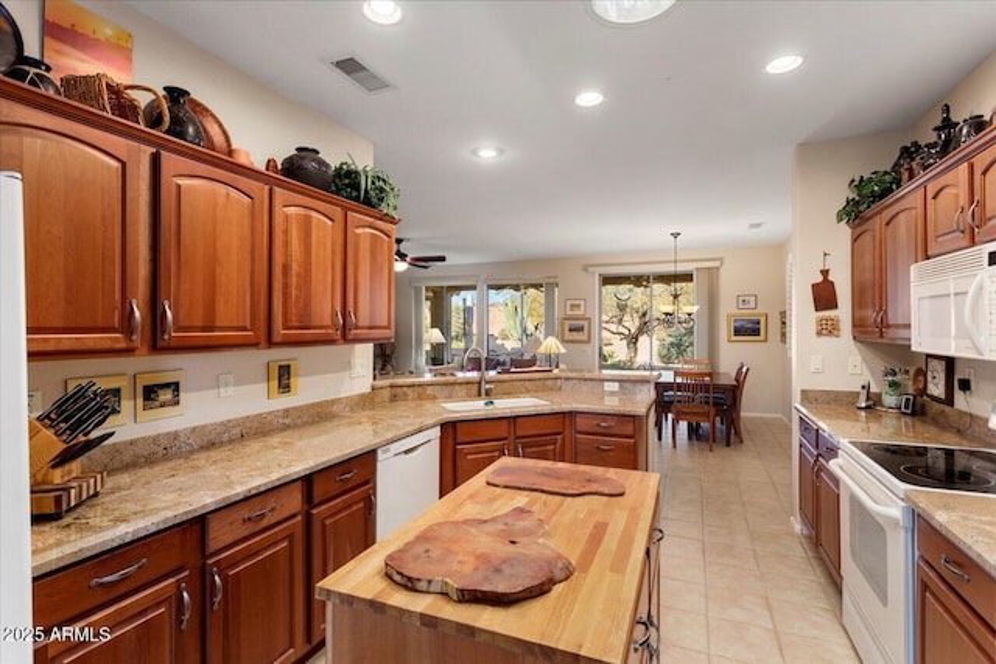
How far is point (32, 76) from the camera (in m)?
1.371
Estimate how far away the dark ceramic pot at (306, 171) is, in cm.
234.2
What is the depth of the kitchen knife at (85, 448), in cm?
140.4
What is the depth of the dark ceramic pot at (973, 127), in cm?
198.4
